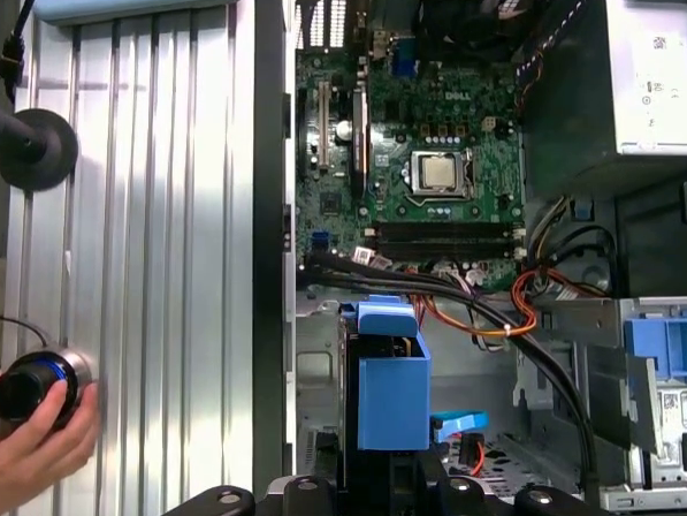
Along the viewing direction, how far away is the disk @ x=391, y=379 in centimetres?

The depth of the disk @ x=391, y=379 is 11.5 centimetres.

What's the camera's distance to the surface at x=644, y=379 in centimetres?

In this image, the depth of the surface at x=644, y=379 is roughly 28.0 centimetres.

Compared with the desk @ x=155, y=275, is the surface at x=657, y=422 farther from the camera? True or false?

False

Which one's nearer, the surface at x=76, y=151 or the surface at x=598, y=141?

Checking the surface at x=76, y=151 against the surface at x=598, y=141, the one with less depth is the surface at x=598, y=141.

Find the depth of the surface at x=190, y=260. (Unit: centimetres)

The surface at x=190, y=260 sits 46.0 centimetres from the camera.

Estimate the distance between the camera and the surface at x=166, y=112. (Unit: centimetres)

The camera's distance to the surface at x=166, y=112 comes out to 47.5 centimetres.

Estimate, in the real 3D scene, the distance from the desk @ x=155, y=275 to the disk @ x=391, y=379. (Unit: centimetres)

The straight-line distance between the desk @ x=155, y=275 and the disk @ x=391, y=379 is 39.7 centimetres.

